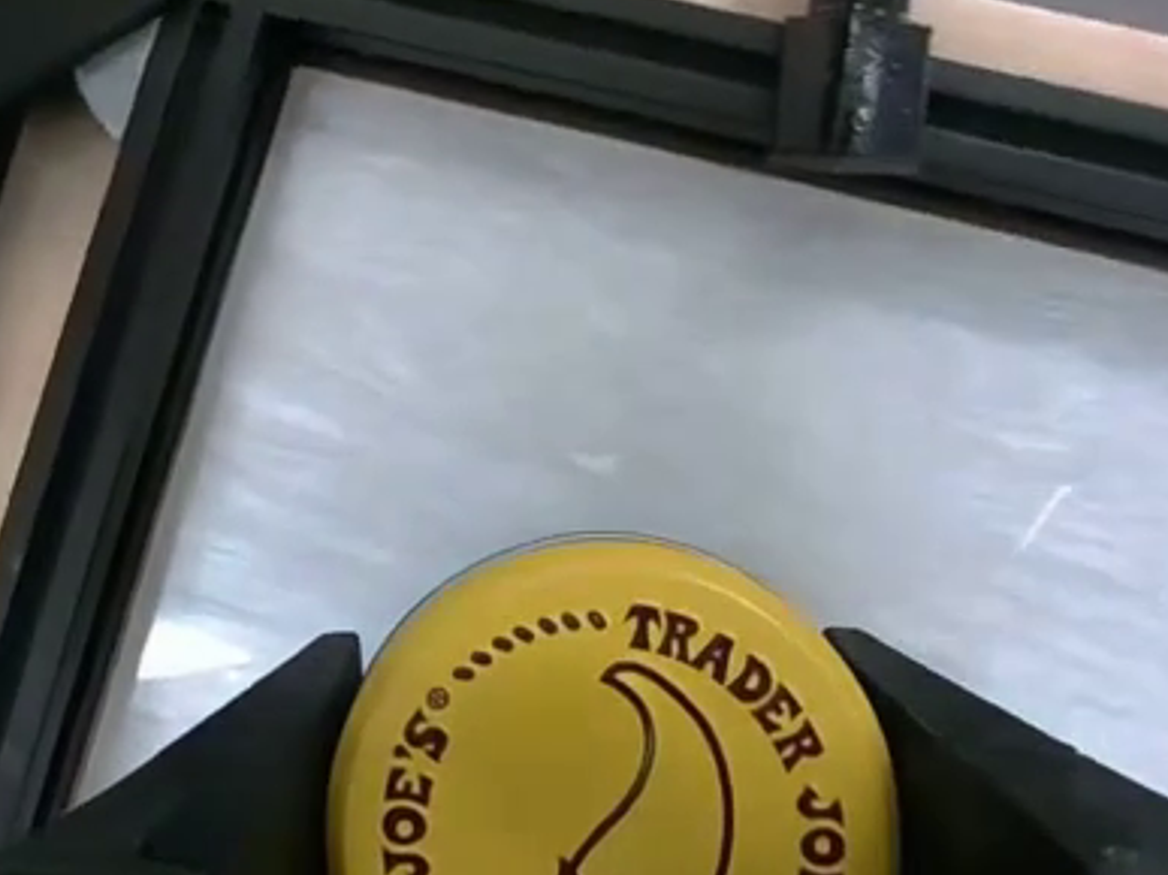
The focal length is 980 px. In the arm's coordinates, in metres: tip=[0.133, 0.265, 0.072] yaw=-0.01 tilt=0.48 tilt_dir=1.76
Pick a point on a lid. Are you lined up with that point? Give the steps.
Lid: pixel (617, 779)
Going straight down, the gripper lands at: (589, 685)
Gap right in the picture ~ 0.002 m
Gap up in the picture ~ -0.005 m
Picture right, in the arm's axes = (cos(yaw), sin(yaw)) = (cos(-0.01), sin(-0.01)) = (1.000, -0.010)
Picture up, in the arm's axes = (-sin(yaw), cos(yaw)) = (0.010, 1.000)
Move = gap right * picture right + gap up * picture up = 0.002 * (1.000, -0.010) + (-0.005) * (0.010, 1.000) = (0.002, -0.005) m
Goal = tip + move = (0.133, 0.265) + (0.002, -0.005) = (0.135, 0.260) m
Distance to move = sqrt(0.002**2 + (-0.005)**2) = 0.005 m
Lined up (within 0.02 m)? 0.005 < 0.02, so yes
